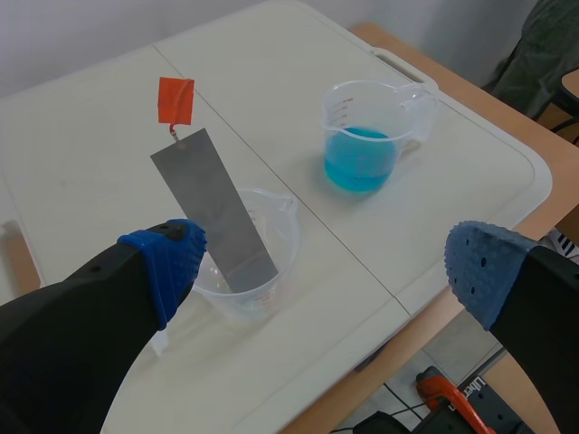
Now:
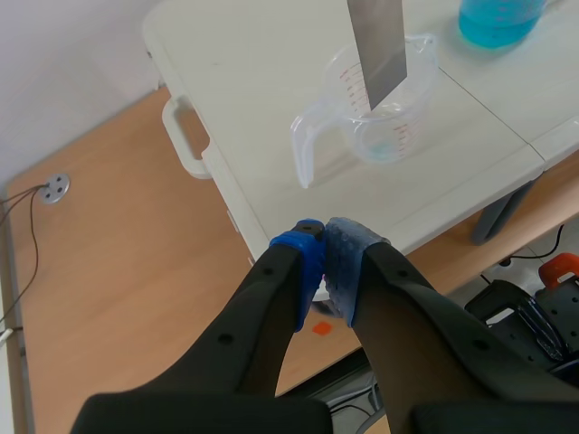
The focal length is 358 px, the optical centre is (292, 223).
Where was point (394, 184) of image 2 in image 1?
[263, 346]
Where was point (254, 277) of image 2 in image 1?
on the gripper
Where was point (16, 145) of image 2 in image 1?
out of view
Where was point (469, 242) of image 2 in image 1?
hidden
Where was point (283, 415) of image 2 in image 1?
on the gripper
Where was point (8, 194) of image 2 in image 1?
out of view
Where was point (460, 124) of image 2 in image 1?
[329, 272]
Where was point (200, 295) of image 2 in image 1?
out of view
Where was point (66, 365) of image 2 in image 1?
out of view
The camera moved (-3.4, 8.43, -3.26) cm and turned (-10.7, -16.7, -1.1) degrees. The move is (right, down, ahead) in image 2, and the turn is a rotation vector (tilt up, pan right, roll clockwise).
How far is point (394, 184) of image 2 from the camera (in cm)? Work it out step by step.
In image 1: (263, 346)
Lens distortion: small
With the camera's turn undone = (263, 346) rotated by (10.7, 16.7, 1.1) degrees = (366, 277)
Disparity in y = 277 - 184 = 93 px
Pixels from centre = 277 - 223 = 54 px
Depth = (focal length * move down - pixels from centre * move ahead) / disparity = (358 * 8.43 - 54 * (-3.26)) / 93 = (3017.94 - (-176.04)) / 93 = 3193.98 / 93 = 34.3 cm
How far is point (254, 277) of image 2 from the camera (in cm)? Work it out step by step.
In image 1: it moves with the camera, so can't triangulate
Depth ≈ 9.0 cm
